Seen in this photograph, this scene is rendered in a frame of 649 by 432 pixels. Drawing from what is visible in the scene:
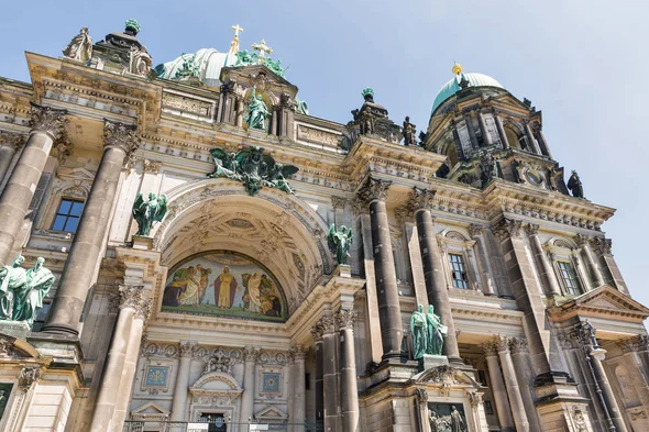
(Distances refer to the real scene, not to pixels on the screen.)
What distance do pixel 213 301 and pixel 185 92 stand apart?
981cm

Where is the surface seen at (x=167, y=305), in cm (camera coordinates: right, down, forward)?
(-691, 393, 1951)

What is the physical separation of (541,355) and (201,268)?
15.6m

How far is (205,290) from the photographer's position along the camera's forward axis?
2060cm

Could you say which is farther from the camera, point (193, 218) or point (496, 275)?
point (496, 275)

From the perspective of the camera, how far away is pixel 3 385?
32.7ft

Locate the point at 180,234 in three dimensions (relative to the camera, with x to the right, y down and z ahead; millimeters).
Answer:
(-6090, 794, 18780)

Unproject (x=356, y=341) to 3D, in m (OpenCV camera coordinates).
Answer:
(1.20, 4.65, 16.38)

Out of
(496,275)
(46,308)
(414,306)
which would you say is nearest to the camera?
(46,308)

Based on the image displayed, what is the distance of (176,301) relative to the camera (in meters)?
19.7

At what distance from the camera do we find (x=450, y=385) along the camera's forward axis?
47.1ft

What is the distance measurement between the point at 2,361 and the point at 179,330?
9.25 meters

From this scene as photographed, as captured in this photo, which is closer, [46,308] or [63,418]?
[63,418]

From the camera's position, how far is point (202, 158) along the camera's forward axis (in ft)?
60.7

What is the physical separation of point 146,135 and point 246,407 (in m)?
12.0

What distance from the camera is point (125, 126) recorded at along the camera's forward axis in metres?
16.1

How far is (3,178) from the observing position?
591 inches

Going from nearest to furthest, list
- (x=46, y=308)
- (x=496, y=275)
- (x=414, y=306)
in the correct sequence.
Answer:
(x=46, y=308) < (x=414, y=306) < (x=496, y=275)

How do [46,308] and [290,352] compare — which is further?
[290,352]

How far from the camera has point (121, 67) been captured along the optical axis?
59.2ft

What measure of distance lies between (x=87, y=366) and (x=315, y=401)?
29.4ft

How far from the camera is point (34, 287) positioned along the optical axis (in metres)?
11.4

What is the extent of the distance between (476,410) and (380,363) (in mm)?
3404
